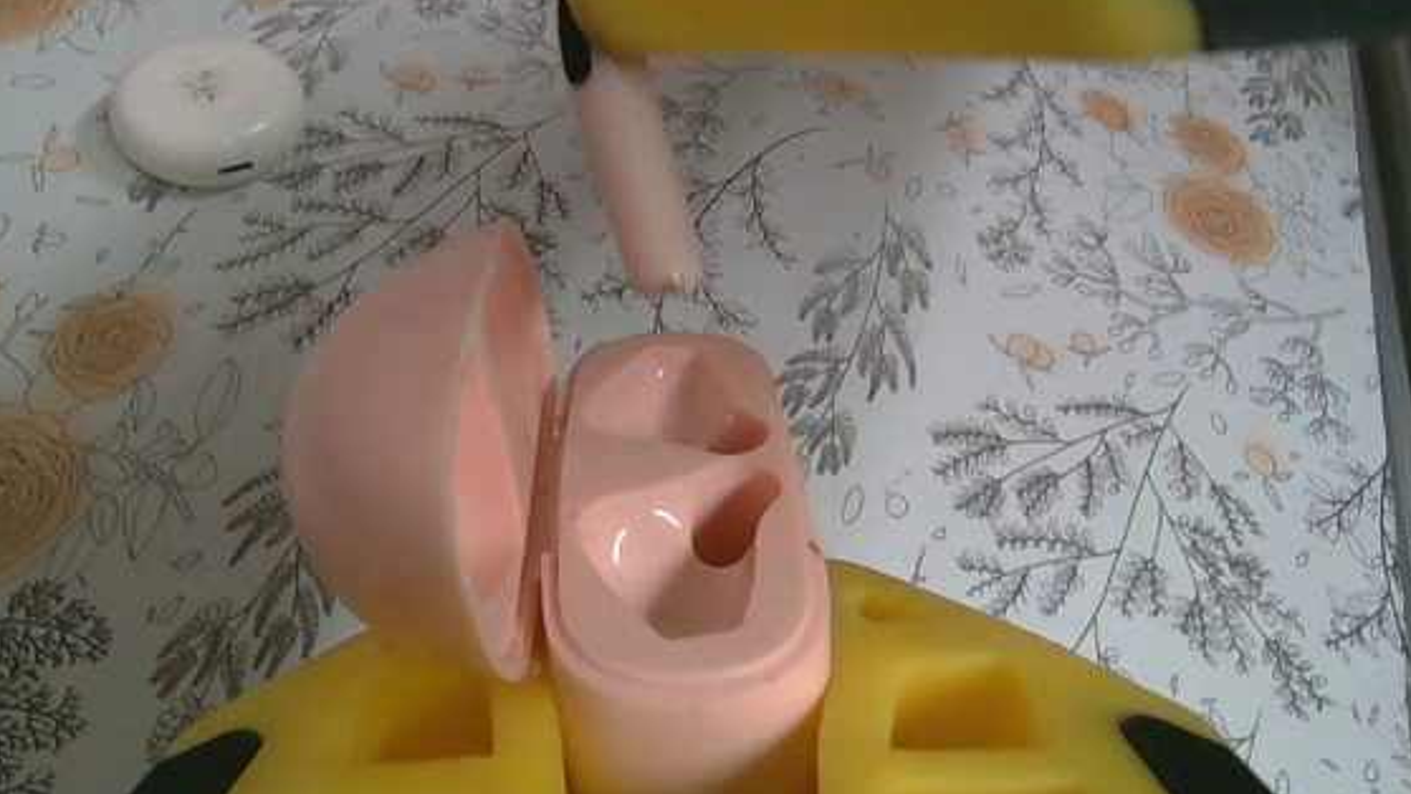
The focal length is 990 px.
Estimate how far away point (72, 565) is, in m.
0.20
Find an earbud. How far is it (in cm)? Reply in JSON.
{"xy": [633, 152], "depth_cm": 7.3}
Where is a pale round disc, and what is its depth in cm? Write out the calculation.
Pixel: (211, 112)
Endpoints: (111, 138), (302, 90)
Span in the image = sqrt((302 - 111)^2 + (138 - 90)^2) = 197 px
Actual span ≈ 5.0 cm
Depth = focal length * actual span / span in the image = 990 * 5.0 / 197 = 25.1 cm
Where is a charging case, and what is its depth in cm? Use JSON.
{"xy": [676, 585], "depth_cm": 7.3}
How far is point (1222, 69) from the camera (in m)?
0.39
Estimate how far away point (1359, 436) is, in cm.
28.0
